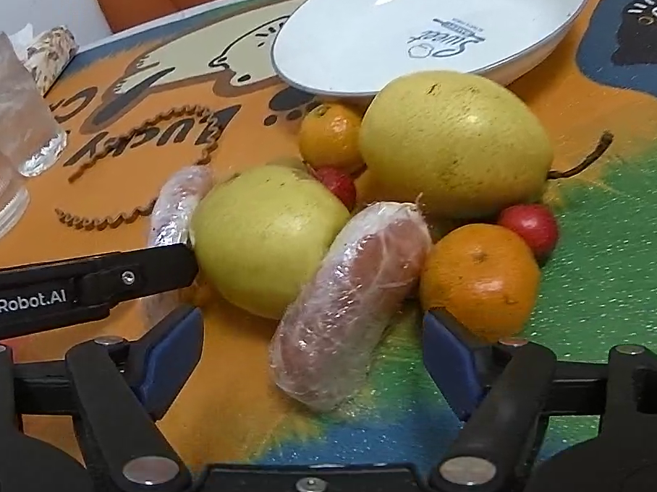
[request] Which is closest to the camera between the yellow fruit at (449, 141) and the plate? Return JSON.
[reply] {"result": "yellow fruit"}
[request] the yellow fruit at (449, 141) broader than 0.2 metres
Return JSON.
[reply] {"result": false}
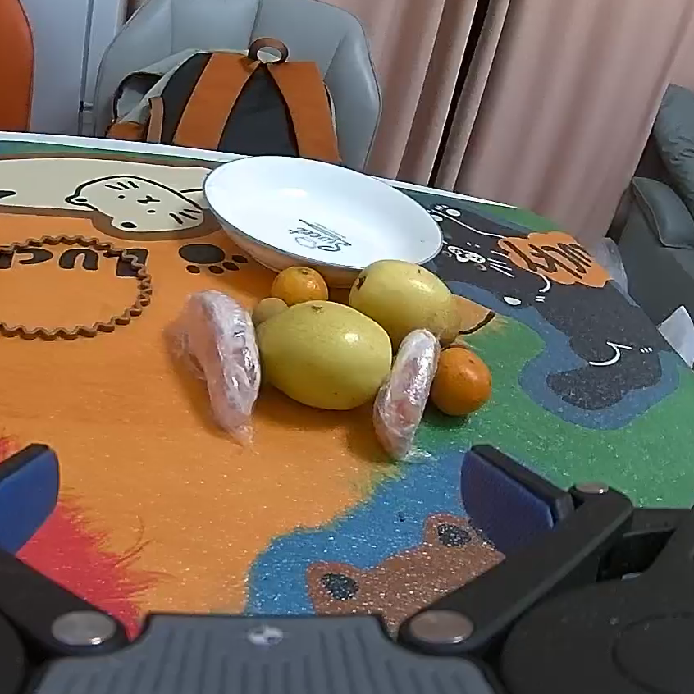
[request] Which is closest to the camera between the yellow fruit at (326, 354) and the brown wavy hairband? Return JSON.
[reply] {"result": "yellow fruit"}
